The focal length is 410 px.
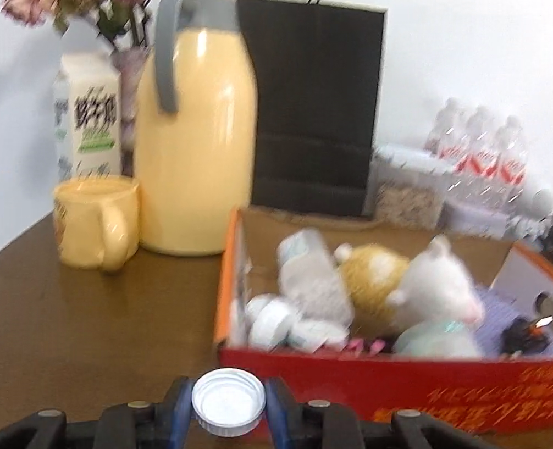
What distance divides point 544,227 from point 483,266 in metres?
0.385

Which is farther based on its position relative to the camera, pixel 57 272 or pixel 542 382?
pixel 57 272

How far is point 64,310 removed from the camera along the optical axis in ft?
1.038

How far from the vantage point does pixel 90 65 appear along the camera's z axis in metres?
0.476

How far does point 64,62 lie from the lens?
0.456m

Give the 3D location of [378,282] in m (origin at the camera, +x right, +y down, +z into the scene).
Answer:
(0.080, 0.043, 0.314)

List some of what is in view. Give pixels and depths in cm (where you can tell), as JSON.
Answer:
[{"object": "clear bottle", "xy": [310, 271]}, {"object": "milk carton", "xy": [90, 117], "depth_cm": 47.7}, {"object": "tabletop", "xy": [14, 348], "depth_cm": 25.8}, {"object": "bottle cap", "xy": [229, 408], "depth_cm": 12.7}, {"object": "red cardboard box", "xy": [426, 397], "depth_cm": 20.4}, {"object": "yellow mug", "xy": [96, 227], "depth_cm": 38.0}]

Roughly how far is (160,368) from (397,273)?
0.193 metres

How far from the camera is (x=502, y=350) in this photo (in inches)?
10.97

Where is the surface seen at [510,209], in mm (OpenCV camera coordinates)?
(428, -41, 665)

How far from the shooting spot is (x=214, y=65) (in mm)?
405

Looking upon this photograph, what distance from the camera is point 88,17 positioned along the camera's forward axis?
47.3 cm

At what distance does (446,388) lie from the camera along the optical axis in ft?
0.664

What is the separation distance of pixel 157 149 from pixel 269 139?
190mm

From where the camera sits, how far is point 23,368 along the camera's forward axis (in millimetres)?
239

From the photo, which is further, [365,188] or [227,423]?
[365,188]

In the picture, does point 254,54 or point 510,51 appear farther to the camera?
point 510,51

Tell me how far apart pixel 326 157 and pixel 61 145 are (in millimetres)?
362
